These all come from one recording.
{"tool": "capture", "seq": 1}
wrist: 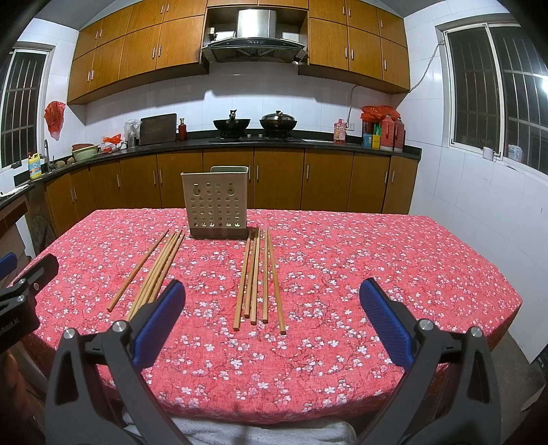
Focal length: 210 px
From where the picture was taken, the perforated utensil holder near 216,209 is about 420 millimetres away.
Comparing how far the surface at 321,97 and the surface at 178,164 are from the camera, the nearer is the surface at 178,164.
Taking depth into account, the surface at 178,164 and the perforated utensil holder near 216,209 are 1254 millimetres apart.
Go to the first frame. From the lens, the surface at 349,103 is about 1884 millimetres away.
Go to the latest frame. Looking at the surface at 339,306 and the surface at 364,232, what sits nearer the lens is the surface at 339,306.
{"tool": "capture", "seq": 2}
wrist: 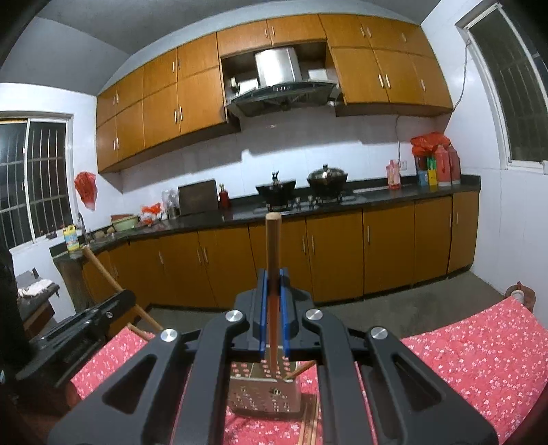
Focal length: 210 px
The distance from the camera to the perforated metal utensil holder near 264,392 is 219 millimetres.
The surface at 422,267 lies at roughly 1318 millimetres from the camera.
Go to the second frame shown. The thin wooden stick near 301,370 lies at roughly 186 millimetres from the camera.
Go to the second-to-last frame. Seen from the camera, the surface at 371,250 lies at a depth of 422 millimetres.
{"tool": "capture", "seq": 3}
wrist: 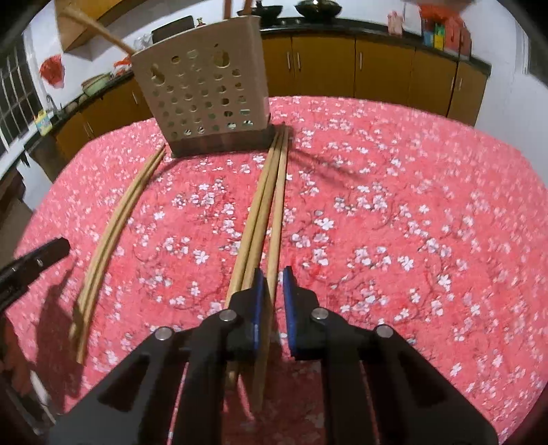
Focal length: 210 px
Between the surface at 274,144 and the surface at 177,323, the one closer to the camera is the surface at 177,323.
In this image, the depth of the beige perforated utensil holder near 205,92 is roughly 170 millimetres.
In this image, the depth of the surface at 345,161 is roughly 195 millimetres.
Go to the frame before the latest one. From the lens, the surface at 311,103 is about 1604 millimetres away.
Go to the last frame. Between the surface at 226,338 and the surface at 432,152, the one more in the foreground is the surface at 226,338.
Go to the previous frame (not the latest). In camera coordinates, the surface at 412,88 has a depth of 1189 millimetres.
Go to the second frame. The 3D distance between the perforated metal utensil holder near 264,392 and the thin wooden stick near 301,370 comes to 90 millimetres.
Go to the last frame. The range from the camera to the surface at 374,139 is 218 millimetres.
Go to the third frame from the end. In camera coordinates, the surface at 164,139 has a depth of 1781 millimetres.
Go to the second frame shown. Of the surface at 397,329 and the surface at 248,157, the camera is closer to the surface at 397,329.
